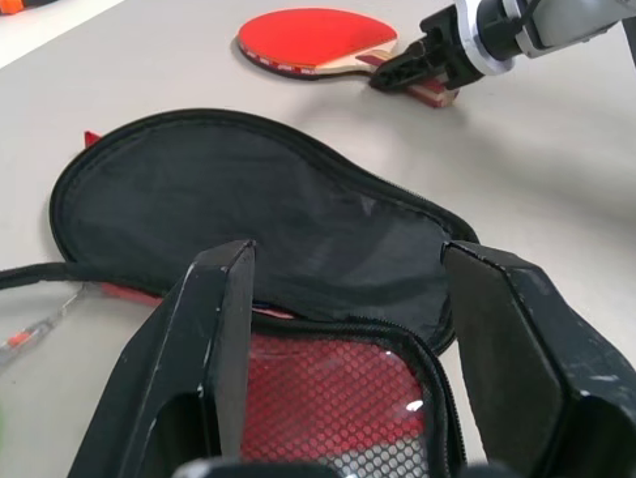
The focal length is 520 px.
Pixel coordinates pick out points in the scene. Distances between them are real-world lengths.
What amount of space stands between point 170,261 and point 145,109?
17.6 centimetres

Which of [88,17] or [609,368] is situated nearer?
[609,368]

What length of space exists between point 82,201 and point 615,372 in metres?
0.308

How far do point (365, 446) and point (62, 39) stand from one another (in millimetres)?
505

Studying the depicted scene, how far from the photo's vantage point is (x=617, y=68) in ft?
1.581

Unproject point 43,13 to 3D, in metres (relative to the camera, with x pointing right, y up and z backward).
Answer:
(-0.312, 0.256, -0.562)

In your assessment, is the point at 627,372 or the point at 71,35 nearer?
the point at 627,372

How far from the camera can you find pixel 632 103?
1.418 feet

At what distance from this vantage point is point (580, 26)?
31.7cm

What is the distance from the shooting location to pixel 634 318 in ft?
0.867

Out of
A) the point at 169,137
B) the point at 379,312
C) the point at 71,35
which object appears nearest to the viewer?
the point at 379,312

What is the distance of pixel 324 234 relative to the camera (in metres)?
0.305

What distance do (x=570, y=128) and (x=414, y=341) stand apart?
10.62 inches

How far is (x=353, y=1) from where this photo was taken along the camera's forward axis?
608 mm

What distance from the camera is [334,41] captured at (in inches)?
19.50

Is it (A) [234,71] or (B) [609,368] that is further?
(A) [234,71]

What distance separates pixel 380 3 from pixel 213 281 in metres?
0.610

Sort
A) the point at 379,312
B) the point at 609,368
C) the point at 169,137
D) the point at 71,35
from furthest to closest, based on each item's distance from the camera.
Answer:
the point at 71,35
the point at 169,137
the point at 379,312
the point at 609,368

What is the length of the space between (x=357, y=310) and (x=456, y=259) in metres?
0.165

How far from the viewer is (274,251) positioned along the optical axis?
29.1cm

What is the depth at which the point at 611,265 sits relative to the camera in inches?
11.45

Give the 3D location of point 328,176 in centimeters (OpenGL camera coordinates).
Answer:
(0.7, 4.1, -34.2)

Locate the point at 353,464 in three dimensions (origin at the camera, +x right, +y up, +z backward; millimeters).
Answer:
(12, -80, -186)
